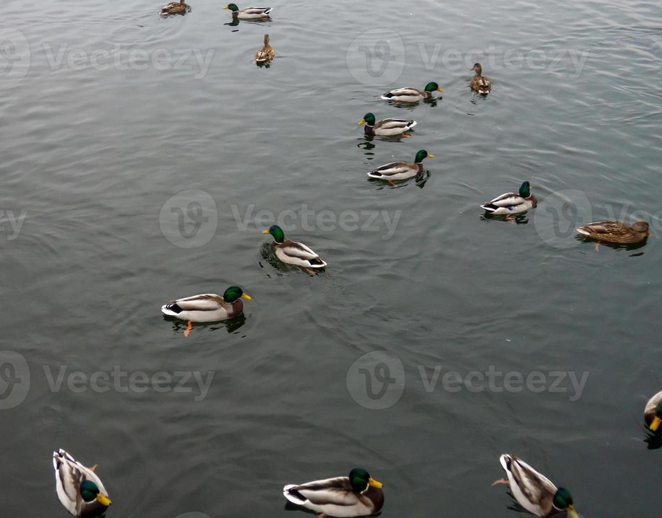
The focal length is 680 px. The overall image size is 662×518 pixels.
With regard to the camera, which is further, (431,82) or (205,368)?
(431,82)

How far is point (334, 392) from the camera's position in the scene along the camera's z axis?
35.7 ft

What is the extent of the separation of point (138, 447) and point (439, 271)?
6.37m

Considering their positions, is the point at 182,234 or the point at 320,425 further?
the point at 182,234

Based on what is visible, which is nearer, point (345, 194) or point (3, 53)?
point (345, 194)

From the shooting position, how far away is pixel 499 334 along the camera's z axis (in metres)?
11.8

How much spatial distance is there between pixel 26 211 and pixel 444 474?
11210mm

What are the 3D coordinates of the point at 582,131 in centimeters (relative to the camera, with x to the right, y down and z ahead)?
(672, -340, 1780)

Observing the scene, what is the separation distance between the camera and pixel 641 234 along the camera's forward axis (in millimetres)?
13672

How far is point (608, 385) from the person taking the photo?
1081 centimetres

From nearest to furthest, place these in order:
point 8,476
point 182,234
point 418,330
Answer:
point 8,476 < point 418,330 < point 182,234

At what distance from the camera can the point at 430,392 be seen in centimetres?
1077

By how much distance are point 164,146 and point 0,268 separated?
569 cm

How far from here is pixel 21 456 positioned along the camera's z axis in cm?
1010

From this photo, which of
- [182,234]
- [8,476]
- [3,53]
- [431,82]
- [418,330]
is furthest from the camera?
[3,53]

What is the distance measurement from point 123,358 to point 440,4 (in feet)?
68.6

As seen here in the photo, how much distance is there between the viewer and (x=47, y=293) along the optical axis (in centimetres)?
1308

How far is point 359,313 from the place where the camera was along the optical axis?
40.3 ft

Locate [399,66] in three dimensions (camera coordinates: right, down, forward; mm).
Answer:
(2217, -6234, 21698)

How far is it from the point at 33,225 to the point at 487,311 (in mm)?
9921

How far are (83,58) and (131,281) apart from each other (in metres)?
13.3

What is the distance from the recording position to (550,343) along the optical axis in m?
11.6

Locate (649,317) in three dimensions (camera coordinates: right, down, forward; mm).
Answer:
(5710, 1048, 12009)
